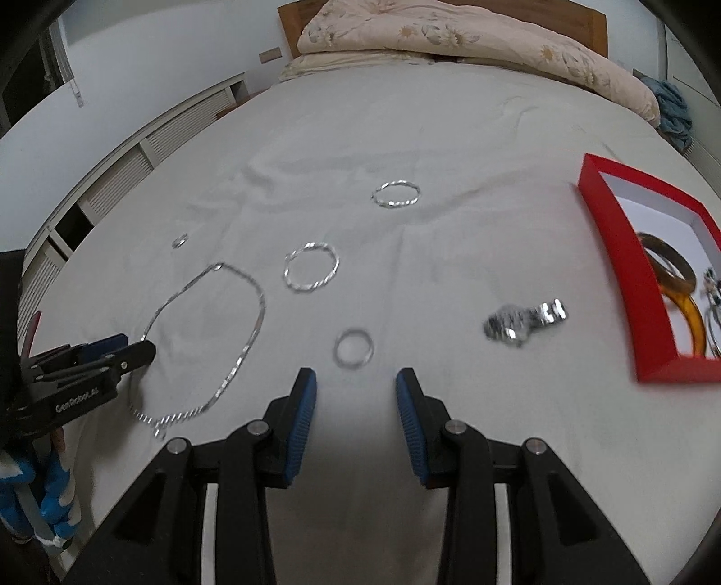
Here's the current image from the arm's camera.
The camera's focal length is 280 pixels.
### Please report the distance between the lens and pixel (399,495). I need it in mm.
about 96 mm

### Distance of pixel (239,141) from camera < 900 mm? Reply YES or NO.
YES

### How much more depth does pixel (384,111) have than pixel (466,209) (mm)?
about 175 mm

